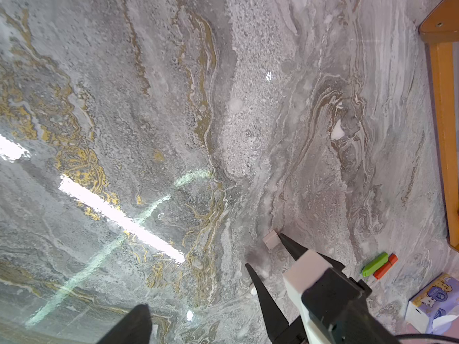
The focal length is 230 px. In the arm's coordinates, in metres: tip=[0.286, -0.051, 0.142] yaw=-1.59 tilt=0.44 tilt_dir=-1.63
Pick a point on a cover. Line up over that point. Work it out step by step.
Cover: pixel (270, 239)
Spot straight below the gripper: (184, 181)
Gap right in the image ≈ 0.091 m
Gap up in the image ≈ -0.093 m
Image right, in the arm's axes = (cos(yaw), sin(yaw)) = (cos(-1.59), sin(-1.59)) = (-0.019, -1.000)
Image up, in the arm's axes = (-sin(yaw), cos(yaw)) = (1.000, -0.019)
Move = gap right * image right + gap up * image up = 0.091 * (-0.019, -1.000) + (-0.093) * (1.000, -0.019) = (-0.095, -0.089) m
Goal = tip + move = (0.286, -0.051) + (-0.095, -0.089) = (0.191, -0.140) m
Distance to move = sqrt((-0.095)^2 + (-0.089)^2) = 0.130 m
Lined up already (within 0.02 m)? 0.130 >= 0.02, so no
